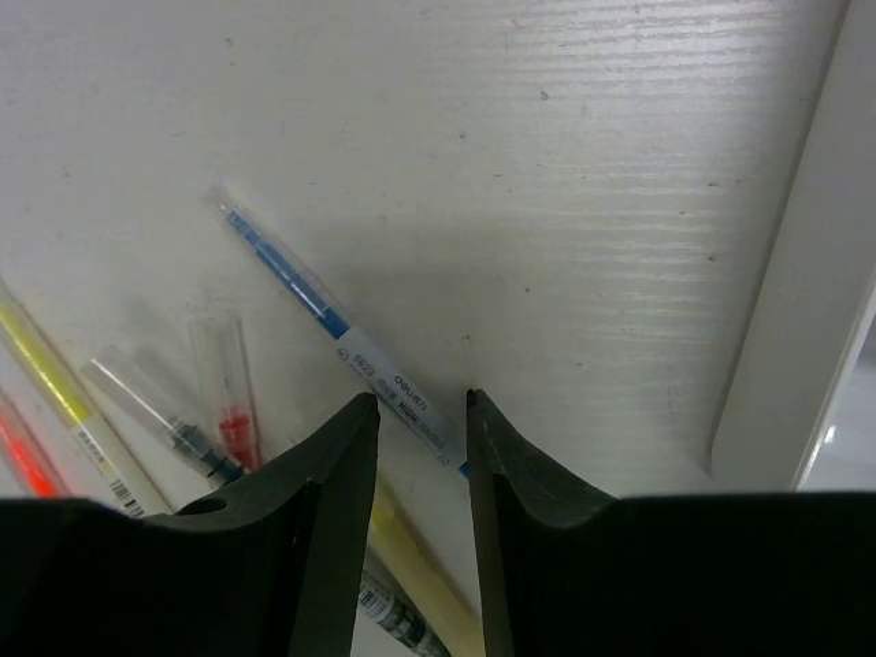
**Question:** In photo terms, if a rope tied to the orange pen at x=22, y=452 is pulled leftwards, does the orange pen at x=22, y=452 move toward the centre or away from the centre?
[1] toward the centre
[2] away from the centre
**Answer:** 2

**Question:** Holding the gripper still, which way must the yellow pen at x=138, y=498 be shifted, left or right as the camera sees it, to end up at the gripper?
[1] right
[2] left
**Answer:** 1

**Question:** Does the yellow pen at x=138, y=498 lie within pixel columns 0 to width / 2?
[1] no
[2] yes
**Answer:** 2

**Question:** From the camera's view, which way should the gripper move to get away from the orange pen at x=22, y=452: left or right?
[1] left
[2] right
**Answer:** 2

